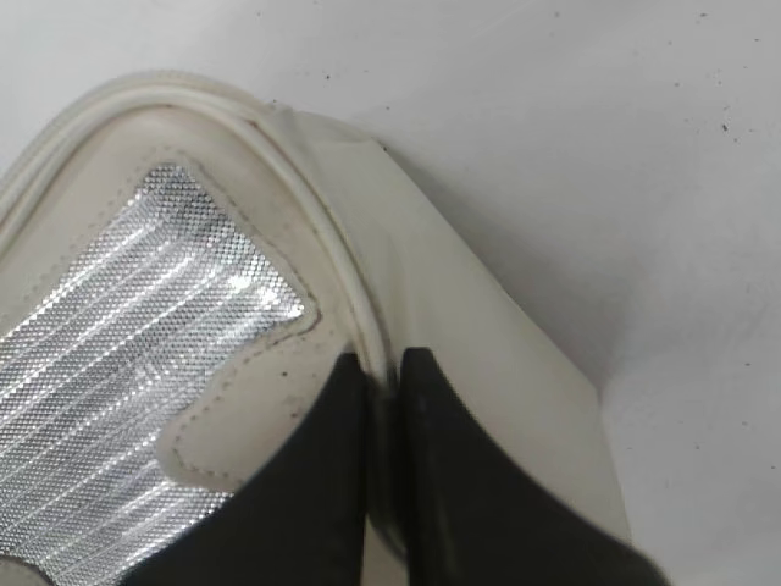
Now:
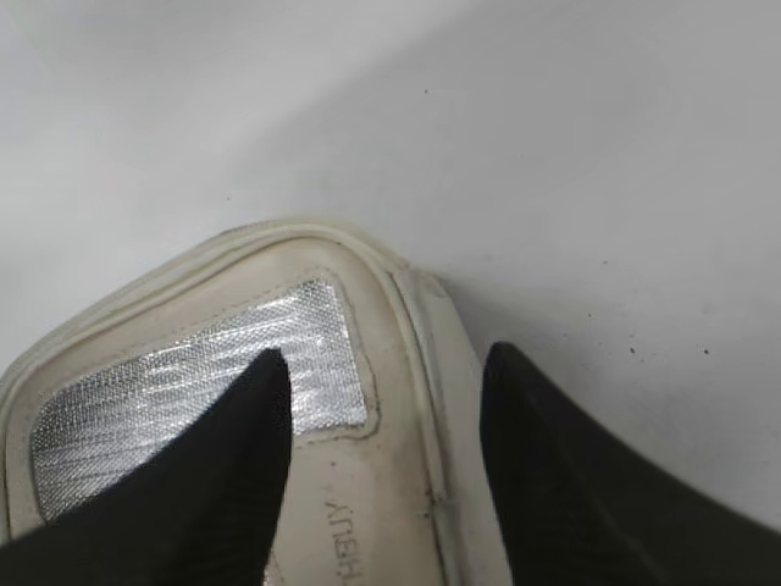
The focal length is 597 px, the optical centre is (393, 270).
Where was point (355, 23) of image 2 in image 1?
out of view
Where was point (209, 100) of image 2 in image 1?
out of view
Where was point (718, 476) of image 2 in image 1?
[762, 267]
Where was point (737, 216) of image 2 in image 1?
out of view
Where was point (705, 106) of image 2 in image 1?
out of view
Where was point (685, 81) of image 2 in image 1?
out of view
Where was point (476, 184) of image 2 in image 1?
out of view
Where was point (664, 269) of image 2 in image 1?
[725, 28]
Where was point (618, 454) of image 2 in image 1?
on the gripper
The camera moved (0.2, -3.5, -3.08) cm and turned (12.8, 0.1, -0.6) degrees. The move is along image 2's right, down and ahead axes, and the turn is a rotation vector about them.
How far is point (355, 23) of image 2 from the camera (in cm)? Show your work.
Same point in image 1: out of view, so can't triangulate
Depth by eye ~ 31.6 cm
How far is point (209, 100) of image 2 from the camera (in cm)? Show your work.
Same point in image 1: out of view, so can't triangulate
Depth by eye ~ 33.5 cm
